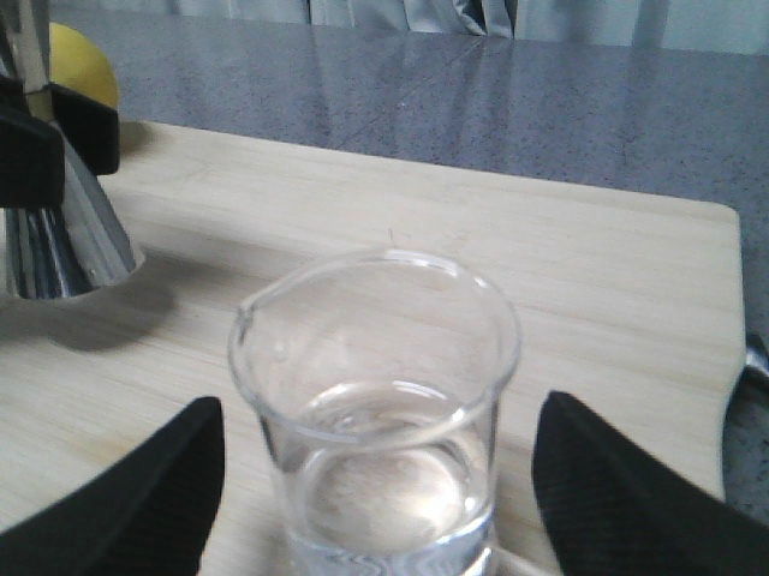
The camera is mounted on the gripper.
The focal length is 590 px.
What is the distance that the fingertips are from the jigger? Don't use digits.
thirteen centimetres
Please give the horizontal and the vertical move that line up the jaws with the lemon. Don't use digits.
fifteen centimetres left, six centimetres up
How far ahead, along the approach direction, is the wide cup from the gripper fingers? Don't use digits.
two centimetres
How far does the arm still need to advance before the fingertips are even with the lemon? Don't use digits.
twenty-two centimetres
